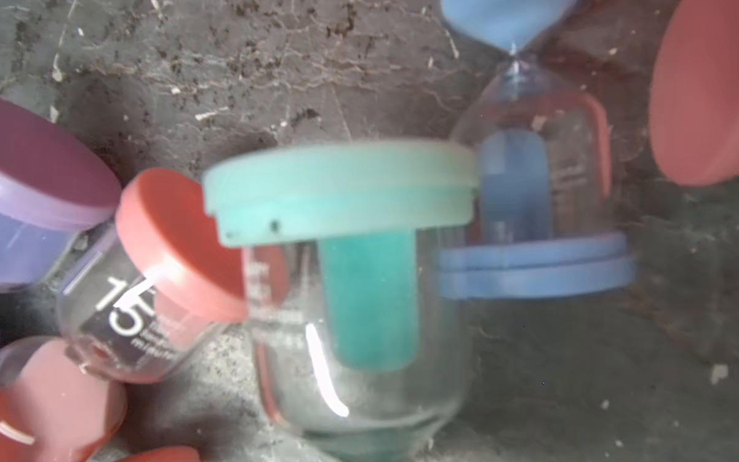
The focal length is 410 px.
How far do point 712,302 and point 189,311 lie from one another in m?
0.140

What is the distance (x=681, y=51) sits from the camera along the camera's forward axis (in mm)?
96

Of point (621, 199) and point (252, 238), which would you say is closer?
point (252, 238)

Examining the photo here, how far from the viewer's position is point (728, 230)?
10.8cm

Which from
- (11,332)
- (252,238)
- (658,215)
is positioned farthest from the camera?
(11,332)

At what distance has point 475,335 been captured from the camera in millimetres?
122

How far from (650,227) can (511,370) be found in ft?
0.183

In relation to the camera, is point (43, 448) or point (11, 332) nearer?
point (43, 448)

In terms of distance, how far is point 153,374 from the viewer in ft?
0.361

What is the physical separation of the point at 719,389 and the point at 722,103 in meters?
0.080

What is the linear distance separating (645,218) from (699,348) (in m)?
0.039

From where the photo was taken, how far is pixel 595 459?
11.5 centimetres

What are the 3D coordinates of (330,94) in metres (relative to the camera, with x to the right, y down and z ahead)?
(-0.011, -0.038, 0.131)

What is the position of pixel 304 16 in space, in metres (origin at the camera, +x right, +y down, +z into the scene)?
(-0.019, -0.059, 0.132)

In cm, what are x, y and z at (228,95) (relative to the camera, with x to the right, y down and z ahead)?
(-4.3, -3.9, 13.8)

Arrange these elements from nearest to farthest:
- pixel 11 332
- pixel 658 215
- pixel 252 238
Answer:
pixel 252 238 < pixel 658 215 < pixel 11 332

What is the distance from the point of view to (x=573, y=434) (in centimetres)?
11.6

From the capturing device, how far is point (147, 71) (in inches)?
5.64

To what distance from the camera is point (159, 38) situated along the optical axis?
0.142 meters

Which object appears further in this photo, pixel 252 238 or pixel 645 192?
pixel 645 192

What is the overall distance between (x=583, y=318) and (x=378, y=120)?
0.083 metres

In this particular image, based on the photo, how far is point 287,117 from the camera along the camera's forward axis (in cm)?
13.4

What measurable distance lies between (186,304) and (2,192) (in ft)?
0.176
